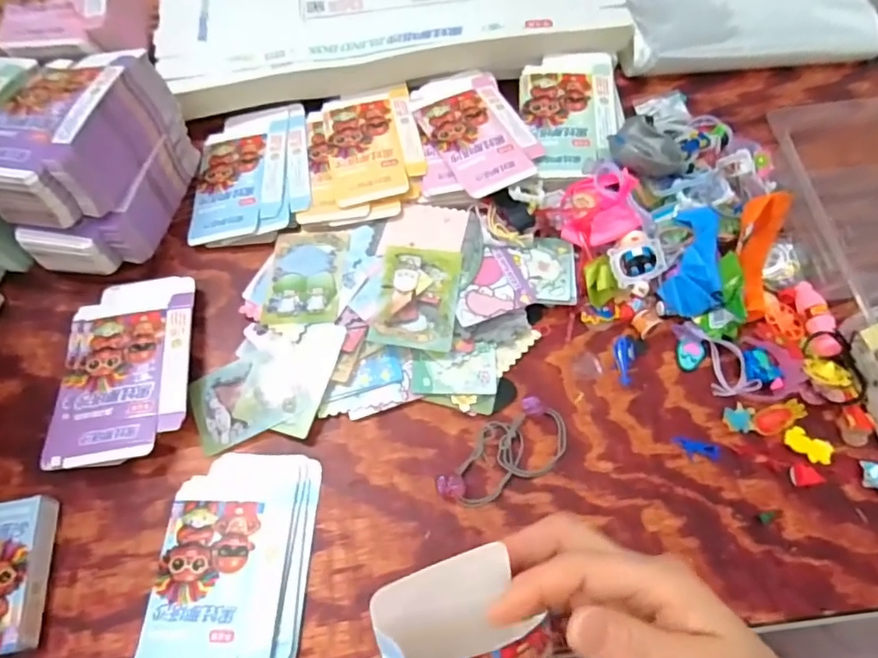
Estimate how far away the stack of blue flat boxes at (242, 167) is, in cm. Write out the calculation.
Edges: (242, 114), (242, 242)
True span: about 11.8 cm
Apparent span = 242 - 114 = 128 px
Focal length: about 570 px
Distance from the camera = focal length * true span / apparent span = 570 * 11.8 / 128 = 52.5 cm
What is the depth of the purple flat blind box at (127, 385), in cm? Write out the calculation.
Edges: (117, 285), (117, 464)
True span: about 13.7 cm
Apparent span = 464 - 285 = 179 px
Distance from the camera = focal length * true span / apparent span = 570 * 13.7 / 179 = 43.6 cm
